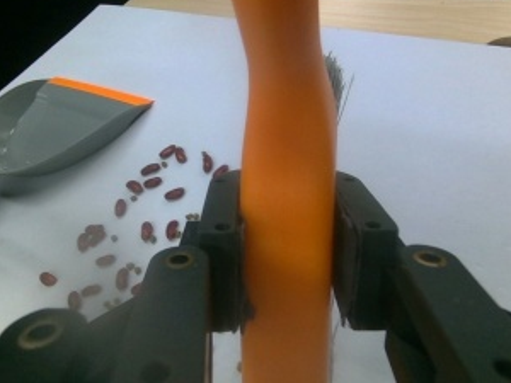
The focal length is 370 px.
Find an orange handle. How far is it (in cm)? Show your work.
Pixel: (290, 135)
Opposite edges: (241, 180), (332, 176)
Apparent size = √((332 − 241)² + (180 − 176)²) = 91 px
Physical size ≈ 2.1 cm
Distance = focal length × physical size / apparent size = 370 × 2.1 / 91 = 8.5 cm
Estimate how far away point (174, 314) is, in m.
0.056
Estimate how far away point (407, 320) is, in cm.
6.5
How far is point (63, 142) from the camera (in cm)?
38.1
